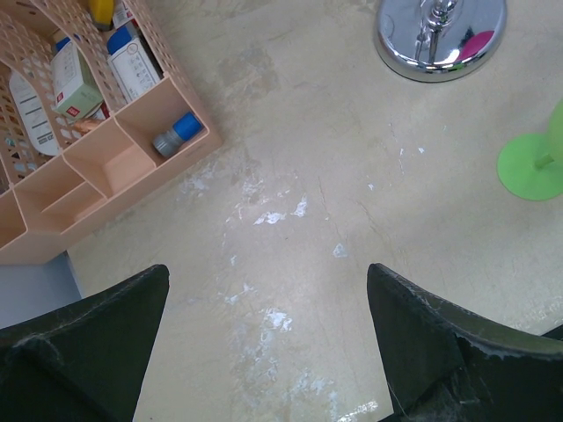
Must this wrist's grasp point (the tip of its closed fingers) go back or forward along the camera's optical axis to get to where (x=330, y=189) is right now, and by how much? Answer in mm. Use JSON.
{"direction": "forward", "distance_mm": 270}

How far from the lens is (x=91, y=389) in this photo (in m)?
0.089

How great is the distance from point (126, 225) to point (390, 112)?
38.3 centimetres

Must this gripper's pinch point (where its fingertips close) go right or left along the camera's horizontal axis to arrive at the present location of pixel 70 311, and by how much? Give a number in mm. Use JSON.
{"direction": "left", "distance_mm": 50}

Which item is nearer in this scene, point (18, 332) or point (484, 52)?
point (18, 332)

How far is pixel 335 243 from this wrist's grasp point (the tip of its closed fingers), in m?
0.269

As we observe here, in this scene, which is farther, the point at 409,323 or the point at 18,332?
the point at 409,323

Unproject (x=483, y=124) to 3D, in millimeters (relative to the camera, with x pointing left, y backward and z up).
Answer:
(-226, -388, 103)

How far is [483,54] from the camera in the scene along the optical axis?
387 mm

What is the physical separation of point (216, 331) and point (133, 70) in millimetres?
363

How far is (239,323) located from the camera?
16.61 inches

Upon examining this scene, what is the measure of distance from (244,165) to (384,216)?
0.617 ft

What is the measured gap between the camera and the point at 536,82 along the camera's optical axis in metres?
0.381

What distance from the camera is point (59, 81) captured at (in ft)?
1.517

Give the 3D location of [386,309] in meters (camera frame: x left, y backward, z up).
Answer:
(-0.036, -0.122, -0.034)

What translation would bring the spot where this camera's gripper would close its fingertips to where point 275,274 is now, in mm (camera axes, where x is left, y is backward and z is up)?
(4, -272, -49)

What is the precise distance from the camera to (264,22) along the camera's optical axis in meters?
0.471

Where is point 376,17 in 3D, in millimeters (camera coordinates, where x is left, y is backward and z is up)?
(-112, -417, 243)

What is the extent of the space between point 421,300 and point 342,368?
1.069 ft

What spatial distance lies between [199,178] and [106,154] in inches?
4.95

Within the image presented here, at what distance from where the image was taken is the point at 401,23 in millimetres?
407

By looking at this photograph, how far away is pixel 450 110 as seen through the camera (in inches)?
15.68

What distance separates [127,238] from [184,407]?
23.4cm

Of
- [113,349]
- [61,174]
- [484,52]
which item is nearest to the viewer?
[113,349]

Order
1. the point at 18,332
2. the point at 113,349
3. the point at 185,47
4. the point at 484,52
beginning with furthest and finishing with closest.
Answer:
the point at 185,47
the point at 484,52
the point at 113,349
the point at 18,332

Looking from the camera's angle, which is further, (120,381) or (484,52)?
(484,52)

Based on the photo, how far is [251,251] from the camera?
0.431 m
